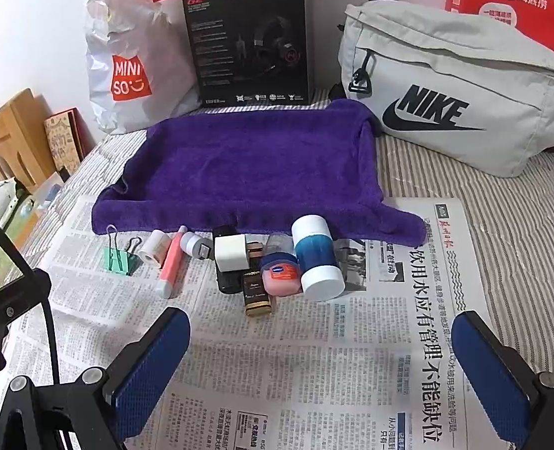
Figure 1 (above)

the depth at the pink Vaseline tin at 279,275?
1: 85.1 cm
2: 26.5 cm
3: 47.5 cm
2
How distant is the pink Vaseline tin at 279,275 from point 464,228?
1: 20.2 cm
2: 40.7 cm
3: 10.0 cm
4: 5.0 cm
1
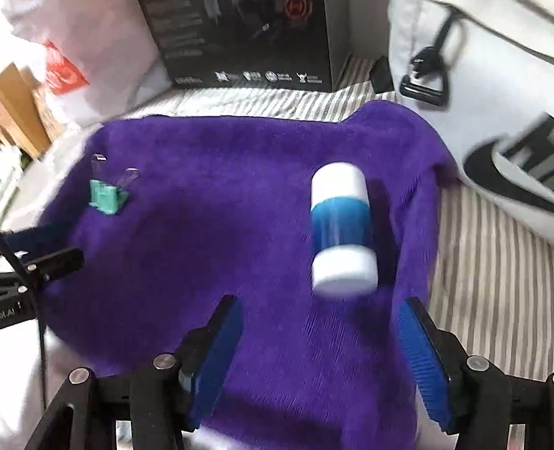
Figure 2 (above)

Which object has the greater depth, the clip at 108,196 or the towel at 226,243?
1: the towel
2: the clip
2
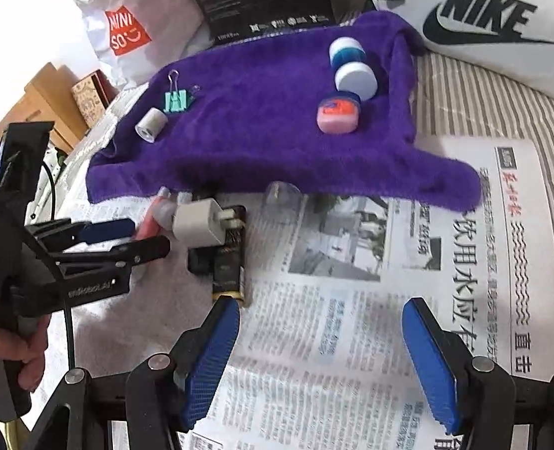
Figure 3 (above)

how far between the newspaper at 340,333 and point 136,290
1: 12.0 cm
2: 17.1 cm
2
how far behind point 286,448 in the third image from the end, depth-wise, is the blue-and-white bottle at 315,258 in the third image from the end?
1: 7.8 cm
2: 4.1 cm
1
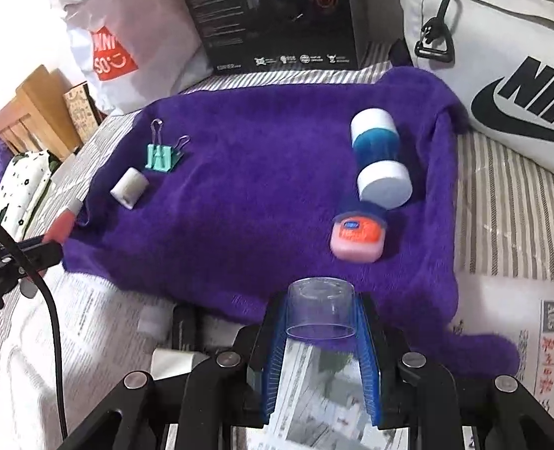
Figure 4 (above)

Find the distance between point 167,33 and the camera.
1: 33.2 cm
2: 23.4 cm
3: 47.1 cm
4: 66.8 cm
1
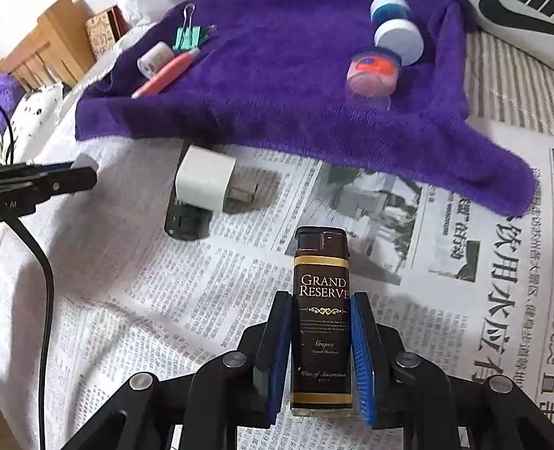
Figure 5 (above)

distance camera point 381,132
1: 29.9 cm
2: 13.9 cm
2
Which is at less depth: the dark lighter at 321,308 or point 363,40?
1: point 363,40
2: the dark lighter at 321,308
2
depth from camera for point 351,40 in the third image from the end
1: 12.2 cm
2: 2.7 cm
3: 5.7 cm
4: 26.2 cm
4
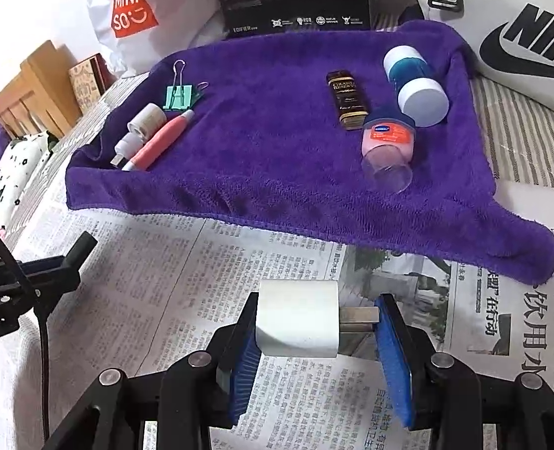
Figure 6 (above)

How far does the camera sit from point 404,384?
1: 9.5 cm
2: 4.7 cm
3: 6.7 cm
3
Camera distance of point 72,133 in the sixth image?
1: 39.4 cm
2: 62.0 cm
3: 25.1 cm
1
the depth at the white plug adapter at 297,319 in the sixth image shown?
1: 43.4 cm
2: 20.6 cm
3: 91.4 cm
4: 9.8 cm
4
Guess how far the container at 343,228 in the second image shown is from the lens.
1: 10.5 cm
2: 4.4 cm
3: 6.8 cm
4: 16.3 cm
4
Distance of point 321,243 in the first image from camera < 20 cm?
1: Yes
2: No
2
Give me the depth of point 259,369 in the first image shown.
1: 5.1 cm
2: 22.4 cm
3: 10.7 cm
2
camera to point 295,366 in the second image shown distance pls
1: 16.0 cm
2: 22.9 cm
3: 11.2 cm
1
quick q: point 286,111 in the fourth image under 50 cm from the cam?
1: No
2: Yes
2
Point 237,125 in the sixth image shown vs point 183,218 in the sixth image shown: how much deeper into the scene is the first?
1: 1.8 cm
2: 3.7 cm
2
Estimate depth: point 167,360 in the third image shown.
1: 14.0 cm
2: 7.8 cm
2
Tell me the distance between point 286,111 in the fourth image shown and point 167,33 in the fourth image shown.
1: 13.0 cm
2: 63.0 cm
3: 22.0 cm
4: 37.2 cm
3
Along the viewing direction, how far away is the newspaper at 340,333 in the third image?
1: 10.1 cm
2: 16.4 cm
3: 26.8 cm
2
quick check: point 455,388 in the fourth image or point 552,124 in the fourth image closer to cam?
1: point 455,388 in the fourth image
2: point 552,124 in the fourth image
1
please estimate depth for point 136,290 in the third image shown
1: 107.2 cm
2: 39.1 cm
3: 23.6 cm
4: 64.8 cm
3
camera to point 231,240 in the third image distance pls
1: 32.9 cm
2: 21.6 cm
2
